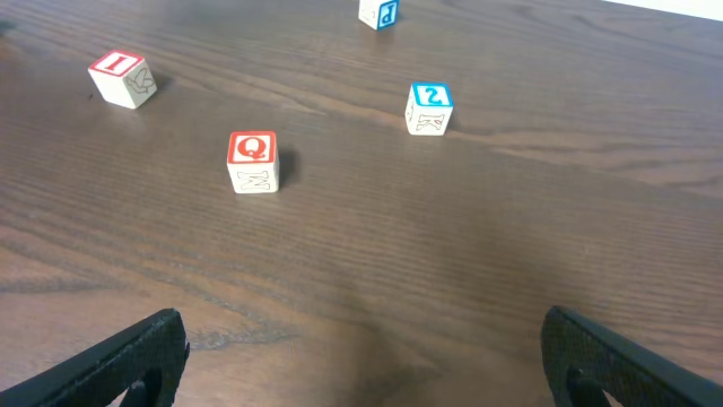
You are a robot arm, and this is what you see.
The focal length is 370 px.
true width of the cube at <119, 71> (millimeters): 44
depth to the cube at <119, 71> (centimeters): 27.7
